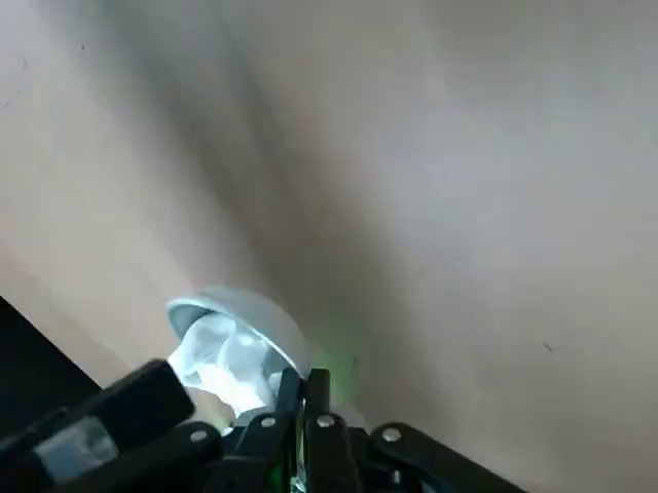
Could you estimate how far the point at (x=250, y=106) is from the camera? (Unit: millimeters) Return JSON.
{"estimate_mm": 290}

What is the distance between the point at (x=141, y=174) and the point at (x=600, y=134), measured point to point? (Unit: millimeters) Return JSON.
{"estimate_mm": 386}

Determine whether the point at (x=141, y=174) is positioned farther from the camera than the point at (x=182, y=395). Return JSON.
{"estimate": true}

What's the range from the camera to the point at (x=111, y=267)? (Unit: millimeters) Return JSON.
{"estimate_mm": 575}

